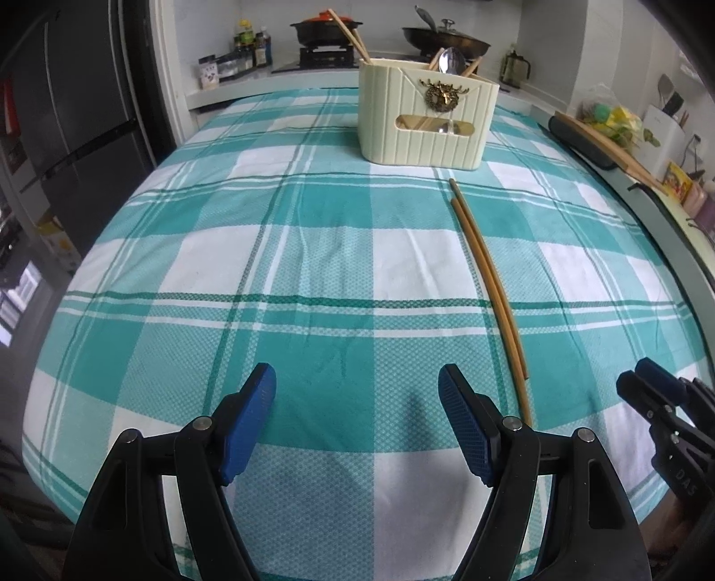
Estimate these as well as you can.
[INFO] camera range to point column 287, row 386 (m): 0.15
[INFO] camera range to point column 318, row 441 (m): 0.13
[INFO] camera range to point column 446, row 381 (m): 0.11
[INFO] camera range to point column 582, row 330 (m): 0.17
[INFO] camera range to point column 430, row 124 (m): 0.26
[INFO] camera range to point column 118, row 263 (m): 0.20
